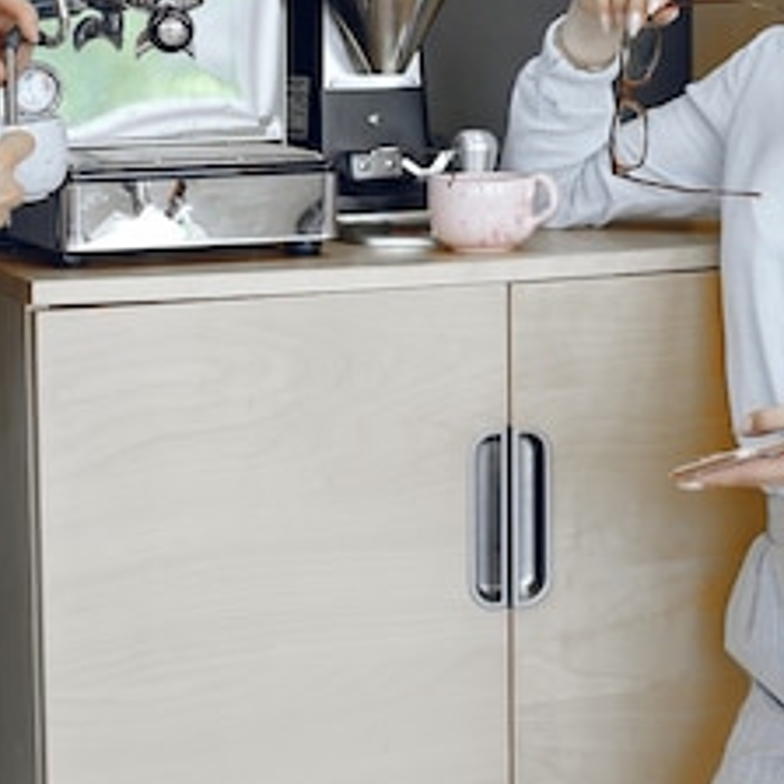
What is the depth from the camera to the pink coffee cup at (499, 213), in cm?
223.4
